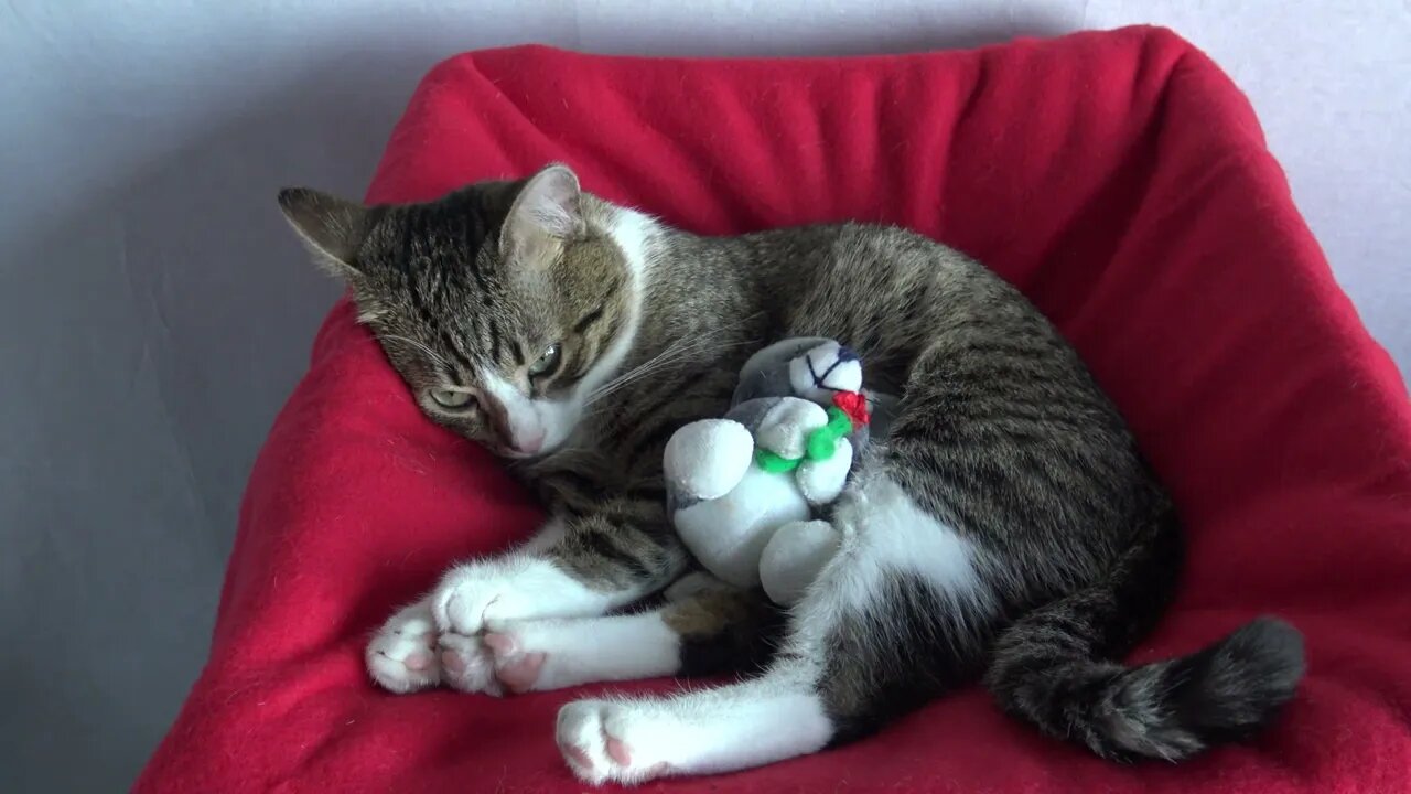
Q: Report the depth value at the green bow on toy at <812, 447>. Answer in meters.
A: Approximately 0.539 meters.
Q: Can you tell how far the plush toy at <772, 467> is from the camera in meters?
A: Approximately 0.546 meters.
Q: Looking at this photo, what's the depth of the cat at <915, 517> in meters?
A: Approximately 0.530 meters.
